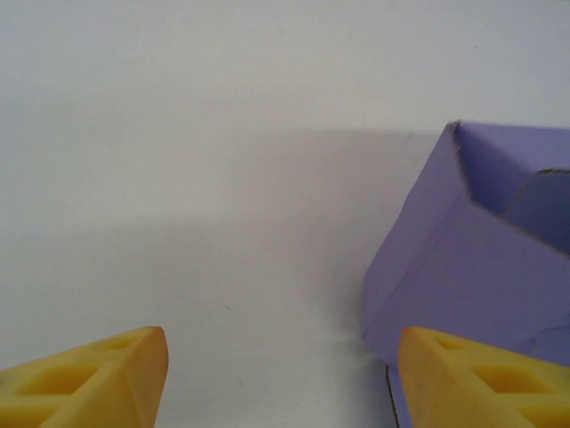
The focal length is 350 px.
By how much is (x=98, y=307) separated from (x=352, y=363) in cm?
12.9

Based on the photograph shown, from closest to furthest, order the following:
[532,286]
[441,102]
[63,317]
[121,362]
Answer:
[121,362] → [532,286] → [63,317] → [441,102]

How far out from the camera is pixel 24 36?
23.6 centimetres

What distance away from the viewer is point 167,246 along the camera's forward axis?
7.40 inches

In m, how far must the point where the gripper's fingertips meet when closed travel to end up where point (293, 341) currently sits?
0.090

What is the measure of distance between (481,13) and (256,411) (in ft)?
1.428

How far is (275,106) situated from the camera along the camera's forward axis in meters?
0.250

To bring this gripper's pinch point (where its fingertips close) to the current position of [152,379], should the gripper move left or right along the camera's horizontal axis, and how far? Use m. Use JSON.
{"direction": "left", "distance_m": 0.033}

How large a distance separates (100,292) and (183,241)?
0.155 feet

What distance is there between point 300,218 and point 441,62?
0.219 m

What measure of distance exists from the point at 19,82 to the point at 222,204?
15.2cm

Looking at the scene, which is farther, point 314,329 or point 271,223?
point 271,223

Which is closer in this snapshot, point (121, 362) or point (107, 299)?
point (121, 362)

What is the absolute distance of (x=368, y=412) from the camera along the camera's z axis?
0.555 ft

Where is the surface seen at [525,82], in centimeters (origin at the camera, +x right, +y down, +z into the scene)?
(23.1, -12.4, 32.7)

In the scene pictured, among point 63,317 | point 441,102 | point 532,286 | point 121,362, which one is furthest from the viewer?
point 441,102

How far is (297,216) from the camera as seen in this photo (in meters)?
0.212

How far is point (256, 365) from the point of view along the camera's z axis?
0.169m

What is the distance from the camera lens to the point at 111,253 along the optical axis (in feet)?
0.591

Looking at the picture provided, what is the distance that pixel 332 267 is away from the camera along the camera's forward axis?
0.201 metres

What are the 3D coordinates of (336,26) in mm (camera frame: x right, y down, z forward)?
(49, -167, 309)

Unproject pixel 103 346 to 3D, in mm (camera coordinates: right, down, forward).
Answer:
(-40, 30, 78)

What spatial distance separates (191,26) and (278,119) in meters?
0.110

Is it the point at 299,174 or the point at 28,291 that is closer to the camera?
the point at 28,291

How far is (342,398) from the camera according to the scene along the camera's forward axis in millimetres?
170

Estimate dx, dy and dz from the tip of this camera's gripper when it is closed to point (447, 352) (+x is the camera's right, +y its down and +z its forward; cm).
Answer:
(3.3, -0.5, -1.9)

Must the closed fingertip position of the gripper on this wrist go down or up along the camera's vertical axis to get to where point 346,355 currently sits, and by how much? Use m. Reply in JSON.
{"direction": "down", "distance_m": 0.038}
